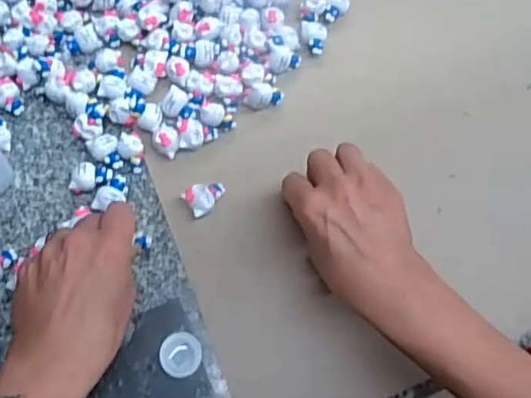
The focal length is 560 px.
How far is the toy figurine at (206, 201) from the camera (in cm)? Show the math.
Edge pixels: (181, 194), (224, 194)
Physical size ~ 3.6 cm
Size in pixels = 224 - 181 = 43 px
Distance = focal length * physical size / size in pixels = 560 * 3.6 / 43 = 46.9 cm
